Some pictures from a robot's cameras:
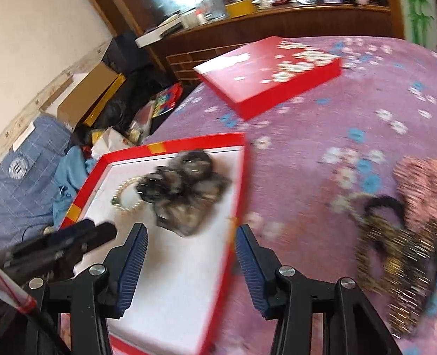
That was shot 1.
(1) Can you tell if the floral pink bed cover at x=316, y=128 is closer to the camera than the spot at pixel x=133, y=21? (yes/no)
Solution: Yes.
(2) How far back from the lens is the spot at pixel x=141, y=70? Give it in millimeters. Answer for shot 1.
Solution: 1047 mm.
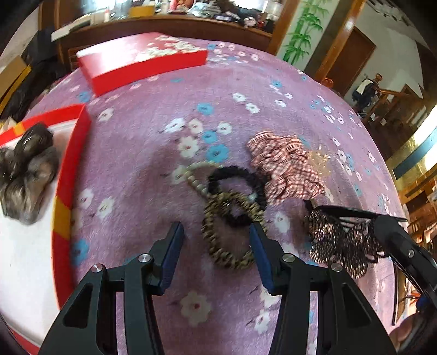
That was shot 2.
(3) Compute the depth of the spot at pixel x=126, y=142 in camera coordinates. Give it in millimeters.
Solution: 155 mm.
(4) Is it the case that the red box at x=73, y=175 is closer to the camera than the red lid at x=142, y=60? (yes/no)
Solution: Yes.
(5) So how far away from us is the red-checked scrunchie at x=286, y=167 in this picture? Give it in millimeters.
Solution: 136 mm.
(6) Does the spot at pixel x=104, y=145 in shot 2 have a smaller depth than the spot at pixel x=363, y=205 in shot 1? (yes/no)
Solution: Yes.
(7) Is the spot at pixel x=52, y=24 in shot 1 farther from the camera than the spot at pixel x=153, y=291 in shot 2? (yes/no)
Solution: Yes.
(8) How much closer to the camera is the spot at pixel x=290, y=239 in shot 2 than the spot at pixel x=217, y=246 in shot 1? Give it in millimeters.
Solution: 65 mm.
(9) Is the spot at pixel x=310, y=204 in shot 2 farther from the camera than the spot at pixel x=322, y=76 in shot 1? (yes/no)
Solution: No.
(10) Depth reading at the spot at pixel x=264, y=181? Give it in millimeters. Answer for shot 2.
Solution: 148 mm.
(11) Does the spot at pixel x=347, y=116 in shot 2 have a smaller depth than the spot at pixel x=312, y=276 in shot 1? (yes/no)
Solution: No.
